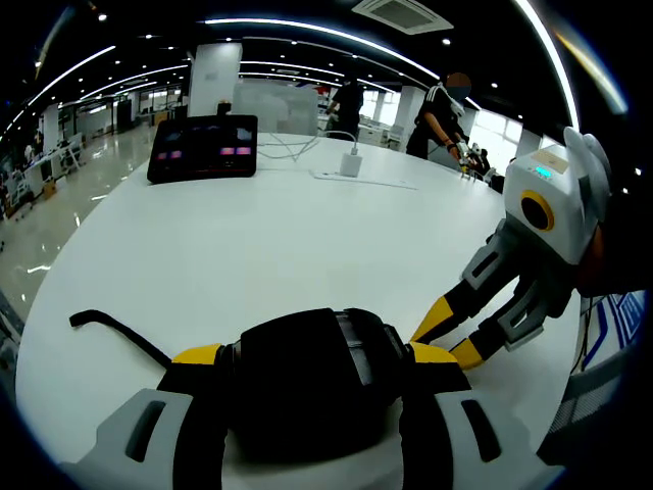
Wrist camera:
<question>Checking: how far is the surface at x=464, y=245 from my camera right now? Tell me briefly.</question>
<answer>From where the picture was taken, the surface at x=464, y=245 is about 342 millimetres away.</answer>
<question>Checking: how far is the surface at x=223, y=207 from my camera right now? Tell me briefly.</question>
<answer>From where the picture was taken, the surface at x=223, y=207 is about 290 millimetres away.</answer>
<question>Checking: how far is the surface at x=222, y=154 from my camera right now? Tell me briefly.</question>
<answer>From where the picture was taken, the surface at x=222, y=154 is about 371 millimetres away.</answer>
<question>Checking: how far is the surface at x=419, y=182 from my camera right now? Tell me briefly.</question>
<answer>From where the picture was taken, the surface at x=419, y=182 is about 635 millimetres away.</answer>
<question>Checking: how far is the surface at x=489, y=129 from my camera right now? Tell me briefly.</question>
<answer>From where the picture was taken, the surface at x=489, y=129 is about 3779 millimetres away.</answer>
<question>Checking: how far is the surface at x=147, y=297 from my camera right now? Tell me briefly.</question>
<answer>From where the picture was taken, the surface at x=147, y=297 is about 147 millimetres away.</answer>
